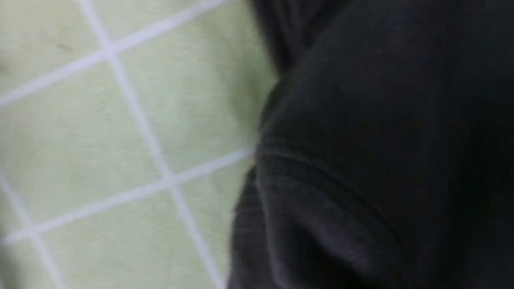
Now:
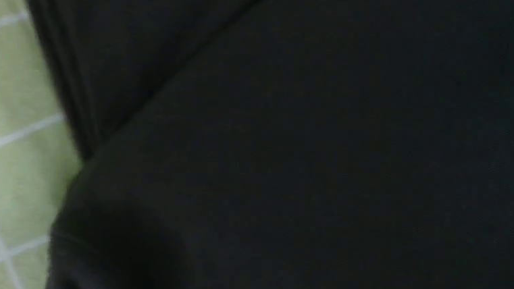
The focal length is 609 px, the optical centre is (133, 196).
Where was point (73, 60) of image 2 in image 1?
out of view
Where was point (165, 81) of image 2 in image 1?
out of view
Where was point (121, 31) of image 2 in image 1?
out of view
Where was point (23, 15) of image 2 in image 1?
out of view
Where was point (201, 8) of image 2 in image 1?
out of view
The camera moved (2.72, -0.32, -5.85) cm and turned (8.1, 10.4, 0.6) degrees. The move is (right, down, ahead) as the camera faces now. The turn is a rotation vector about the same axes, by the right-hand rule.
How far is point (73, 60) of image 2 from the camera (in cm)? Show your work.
Match in image 1: out of view, so can't triangulate
Estimated depth ≈ 22.1 cm
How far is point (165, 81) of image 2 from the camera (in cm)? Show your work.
Match in image 1: out of view, so can't triangulate
Estimated depth ≈ 22.4 cm
